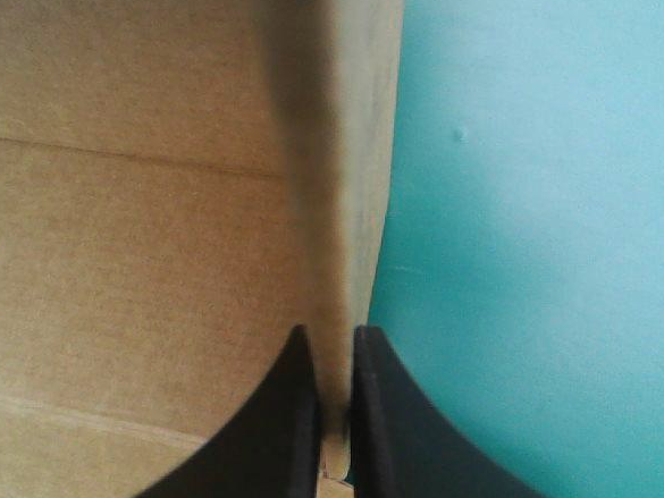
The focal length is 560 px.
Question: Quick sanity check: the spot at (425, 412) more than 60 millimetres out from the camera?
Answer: Yes

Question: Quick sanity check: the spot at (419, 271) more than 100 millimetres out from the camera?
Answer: Yes

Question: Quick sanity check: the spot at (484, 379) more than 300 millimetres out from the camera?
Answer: No

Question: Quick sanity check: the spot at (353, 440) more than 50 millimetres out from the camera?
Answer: Yes

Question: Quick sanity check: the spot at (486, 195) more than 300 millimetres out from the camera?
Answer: No

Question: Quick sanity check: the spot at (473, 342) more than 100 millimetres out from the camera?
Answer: Yes

